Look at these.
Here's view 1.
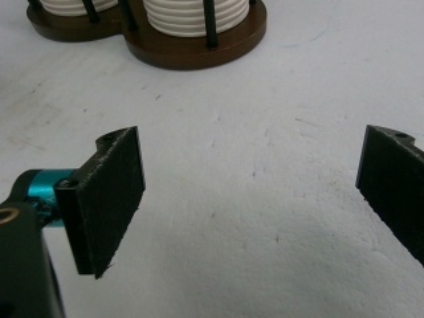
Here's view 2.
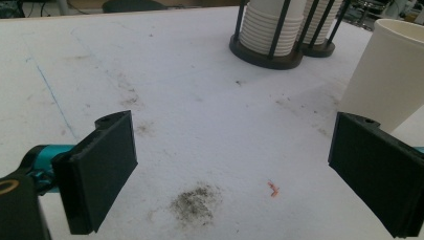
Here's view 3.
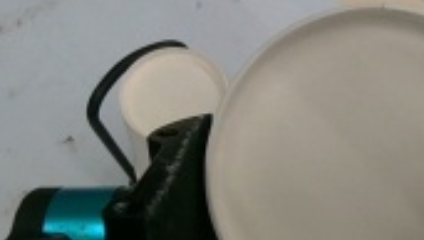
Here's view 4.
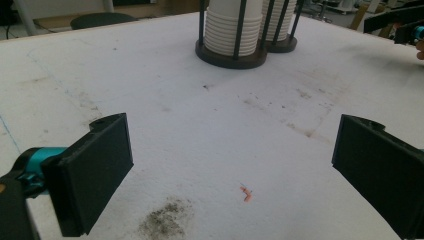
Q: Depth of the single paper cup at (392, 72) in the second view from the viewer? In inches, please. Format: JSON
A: {"value_in": 7.2}
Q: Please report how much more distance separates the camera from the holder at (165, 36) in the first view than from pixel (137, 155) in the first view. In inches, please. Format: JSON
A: {"value_in": 3.7}
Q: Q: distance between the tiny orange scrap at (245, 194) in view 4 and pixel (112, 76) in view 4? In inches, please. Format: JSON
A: {"value_in": 7.7}
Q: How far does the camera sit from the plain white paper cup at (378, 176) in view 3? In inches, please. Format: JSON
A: {"value_in": 3.7}
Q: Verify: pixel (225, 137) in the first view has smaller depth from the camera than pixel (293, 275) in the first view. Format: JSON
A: {"value": false}
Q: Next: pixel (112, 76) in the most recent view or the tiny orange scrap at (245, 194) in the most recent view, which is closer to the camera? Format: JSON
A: {"value": "tiny orange scrap at (245, 194) in the most recent view"}
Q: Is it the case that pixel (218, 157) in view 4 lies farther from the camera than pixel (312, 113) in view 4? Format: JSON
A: {"value": false}
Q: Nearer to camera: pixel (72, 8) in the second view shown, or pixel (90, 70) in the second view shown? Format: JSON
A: {"value": "pixel (90, 70) in the second view shown"}
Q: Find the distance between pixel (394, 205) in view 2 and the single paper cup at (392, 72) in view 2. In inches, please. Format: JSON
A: {"value_in": 6.2}
